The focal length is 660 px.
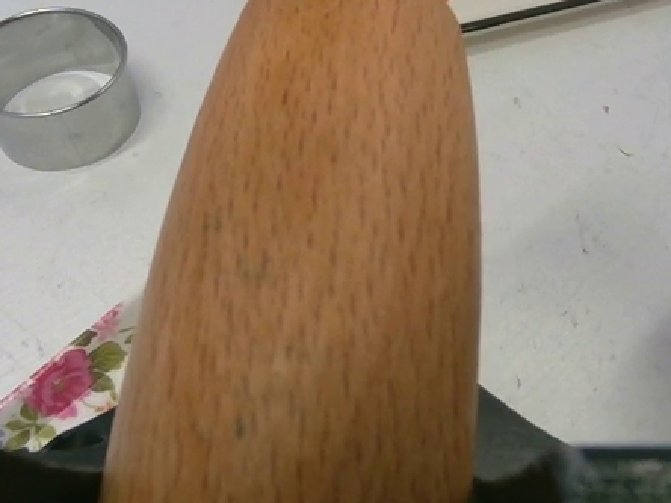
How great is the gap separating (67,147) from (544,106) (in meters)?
0.228

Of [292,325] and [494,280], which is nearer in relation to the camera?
[292,325]

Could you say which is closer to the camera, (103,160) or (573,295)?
(573,295)

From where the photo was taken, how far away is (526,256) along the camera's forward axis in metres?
0.276

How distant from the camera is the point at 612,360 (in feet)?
0.822

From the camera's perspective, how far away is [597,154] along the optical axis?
1.015ft

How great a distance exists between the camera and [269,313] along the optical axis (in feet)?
0.199

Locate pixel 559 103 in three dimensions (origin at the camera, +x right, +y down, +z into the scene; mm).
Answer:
(114, -75, 328)

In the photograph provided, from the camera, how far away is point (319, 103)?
0.073m

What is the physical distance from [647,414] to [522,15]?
0.716 feet

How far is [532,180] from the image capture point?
0.983ft

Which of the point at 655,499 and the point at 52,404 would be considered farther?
the point at 52,404

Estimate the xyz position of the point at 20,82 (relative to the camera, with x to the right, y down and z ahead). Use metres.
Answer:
(-0.151, -0.081, 0.317)

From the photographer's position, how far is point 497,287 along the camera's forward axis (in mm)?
268

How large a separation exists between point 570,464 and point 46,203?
0.289m

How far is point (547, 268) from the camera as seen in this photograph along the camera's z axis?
0.273m

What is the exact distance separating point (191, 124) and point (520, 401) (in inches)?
7.63

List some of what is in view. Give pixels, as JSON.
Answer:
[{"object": "wooden roller", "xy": [310, 281]}]
